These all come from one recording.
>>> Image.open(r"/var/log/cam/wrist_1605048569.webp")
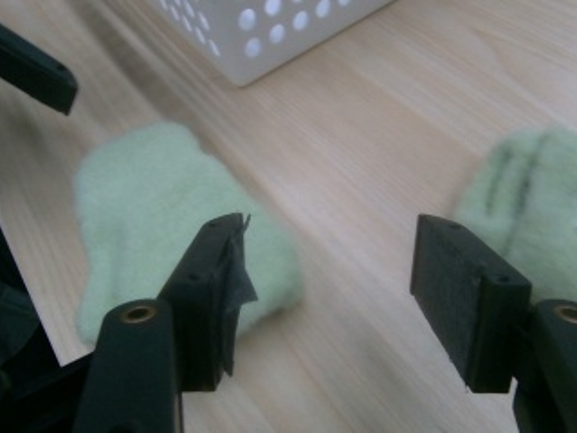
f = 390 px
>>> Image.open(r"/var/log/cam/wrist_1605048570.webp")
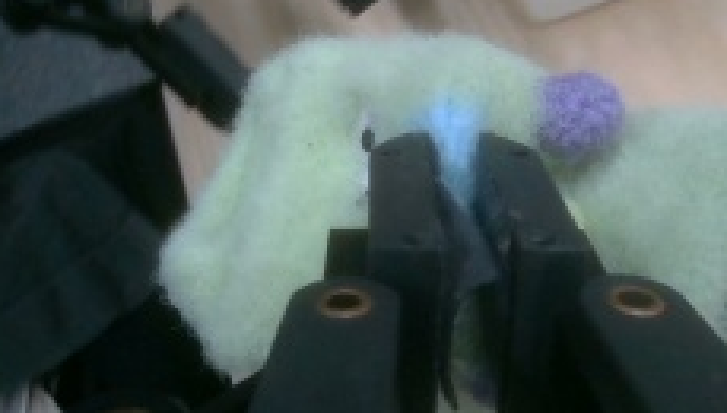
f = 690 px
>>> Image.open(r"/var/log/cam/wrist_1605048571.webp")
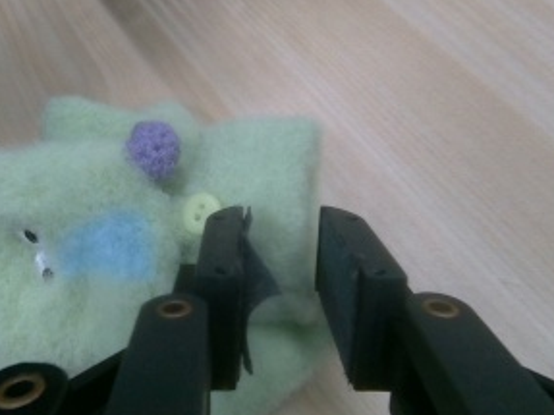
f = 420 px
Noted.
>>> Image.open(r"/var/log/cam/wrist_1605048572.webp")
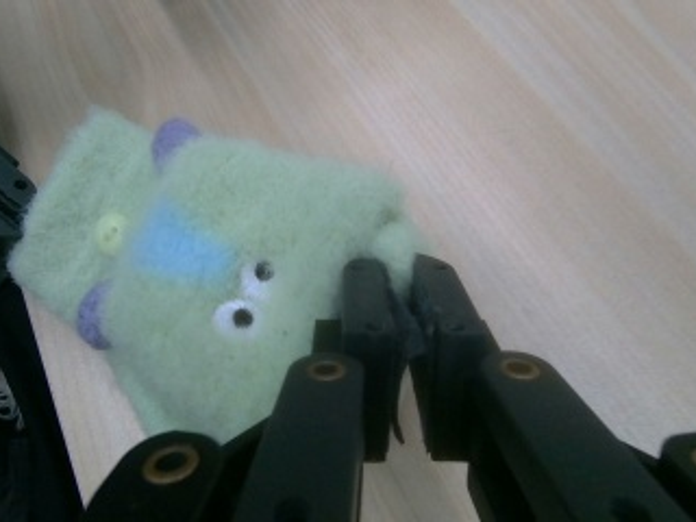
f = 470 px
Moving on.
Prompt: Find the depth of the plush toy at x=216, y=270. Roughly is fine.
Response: 10 centimetres

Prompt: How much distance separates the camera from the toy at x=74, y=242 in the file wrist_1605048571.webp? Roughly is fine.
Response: 11 centimetres

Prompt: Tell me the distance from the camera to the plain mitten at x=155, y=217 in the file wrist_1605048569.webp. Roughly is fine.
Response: 15 centimetres

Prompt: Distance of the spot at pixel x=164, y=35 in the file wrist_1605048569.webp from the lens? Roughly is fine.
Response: 24 centimetres

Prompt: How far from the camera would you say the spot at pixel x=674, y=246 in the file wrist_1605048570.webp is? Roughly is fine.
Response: 10 centimetres

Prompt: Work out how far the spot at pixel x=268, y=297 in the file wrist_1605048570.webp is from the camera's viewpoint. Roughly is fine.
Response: 10 centimetres

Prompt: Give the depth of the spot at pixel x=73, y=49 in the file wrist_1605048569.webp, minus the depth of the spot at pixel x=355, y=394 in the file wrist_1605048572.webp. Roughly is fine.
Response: 18 centimetres

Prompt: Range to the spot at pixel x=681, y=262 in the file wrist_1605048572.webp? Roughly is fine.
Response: 14 centimetres

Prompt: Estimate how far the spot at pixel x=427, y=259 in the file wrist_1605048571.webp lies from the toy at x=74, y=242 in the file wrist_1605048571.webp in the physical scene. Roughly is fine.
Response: 11 centimetres

